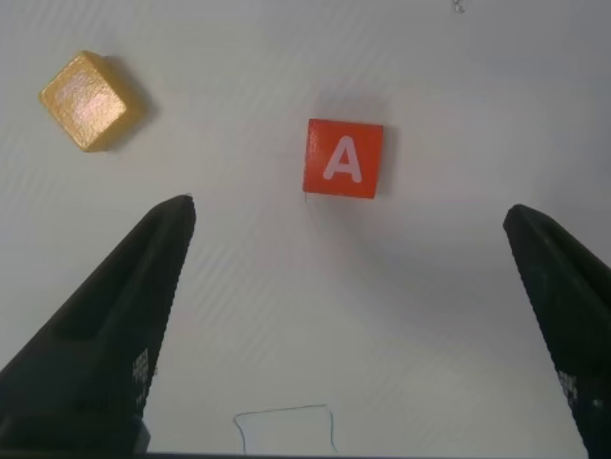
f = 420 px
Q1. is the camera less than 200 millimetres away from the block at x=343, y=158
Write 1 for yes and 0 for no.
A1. 1

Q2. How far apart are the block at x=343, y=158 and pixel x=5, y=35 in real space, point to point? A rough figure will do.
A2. 158 millimetres

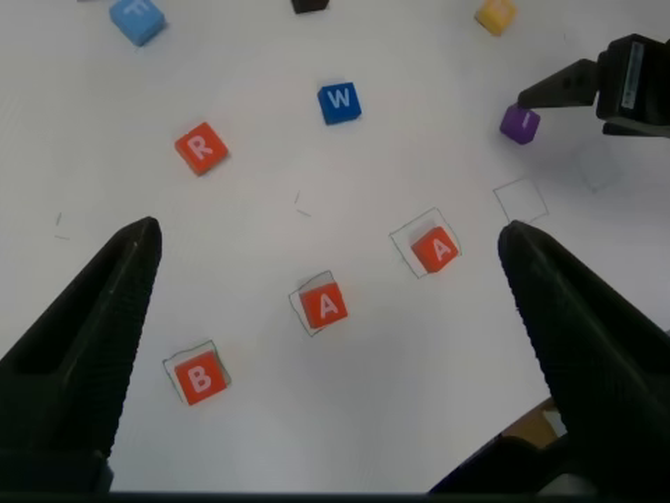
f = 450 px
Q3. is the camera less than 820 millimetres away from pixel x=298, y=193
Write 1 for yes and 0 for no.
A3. 1

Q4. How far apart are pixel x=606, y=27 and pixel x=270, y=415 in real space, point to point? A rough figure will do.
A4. 556 millimetres

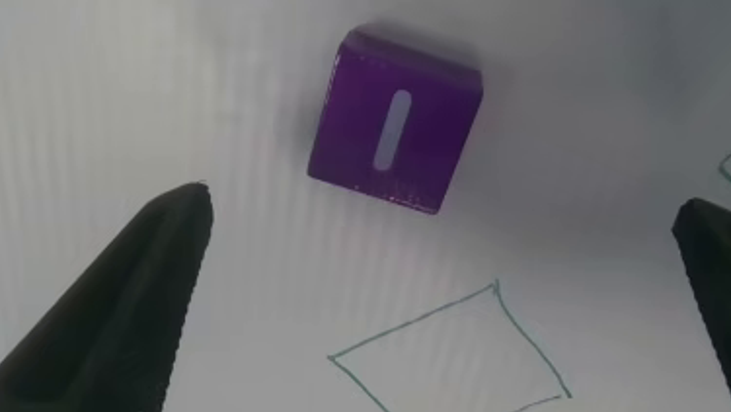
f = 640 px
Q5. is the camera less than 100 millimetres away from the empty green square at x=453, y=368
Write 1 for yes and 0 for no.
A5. 0

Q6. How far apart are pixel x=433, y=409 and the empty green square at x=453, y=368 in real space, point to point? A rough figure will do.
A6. 17 millimetres

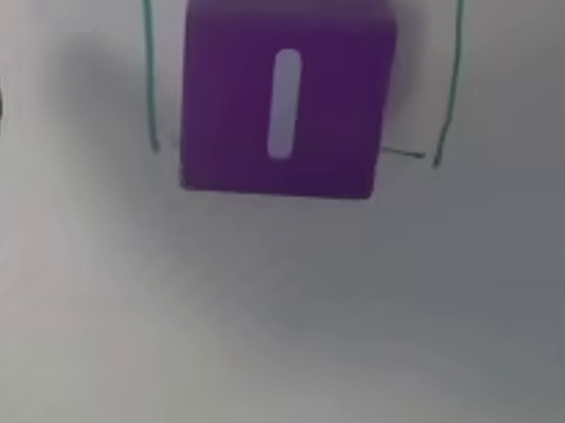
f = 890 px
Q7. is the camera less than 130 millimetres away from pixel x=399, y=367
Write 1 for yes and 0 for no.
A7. 0

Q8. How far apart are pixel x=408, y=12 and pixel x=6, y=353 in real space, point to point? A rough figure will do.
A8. 100 millimetres

